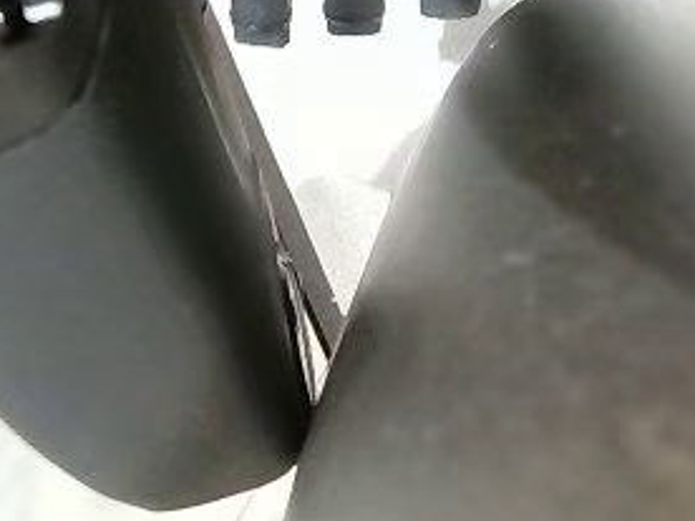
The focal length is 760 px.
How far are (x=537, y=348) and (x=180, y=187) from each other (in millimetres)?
38

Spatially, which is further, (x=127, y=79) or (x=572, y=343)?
(x=572, y=343)

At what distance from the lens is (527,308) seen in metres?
0.082

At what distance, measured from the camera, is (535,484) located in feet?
0.217

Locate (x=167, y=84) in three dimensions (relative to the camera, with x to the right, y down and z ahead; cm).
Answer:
(-1.4, -1.4, 5.9)

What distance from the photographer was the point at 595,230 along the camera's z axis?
8.6 cm

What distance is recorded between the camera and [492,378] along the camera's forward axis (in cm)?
7.6

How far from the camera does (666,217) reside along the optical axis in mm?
83

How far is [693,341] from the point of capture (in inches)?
2.84

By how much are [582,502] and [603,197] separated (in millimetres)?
38

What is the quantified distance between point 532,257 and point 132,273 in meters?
0.046

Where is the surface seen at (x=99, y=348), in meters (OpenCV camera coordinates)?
(-0.022, 0.008, 0.068)

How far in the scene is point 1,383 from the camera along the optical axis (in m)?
0.068

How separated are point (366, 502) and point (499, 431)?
15 millimetres

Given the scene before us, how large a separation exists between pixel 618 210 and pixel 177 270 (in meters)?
0.050

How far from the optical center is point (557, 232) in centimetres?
8.9

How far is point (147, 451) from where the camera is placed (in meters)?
0.079

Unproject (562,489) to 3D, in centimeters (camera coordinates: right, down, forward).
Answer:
(1.7, 1.8, 6.5)
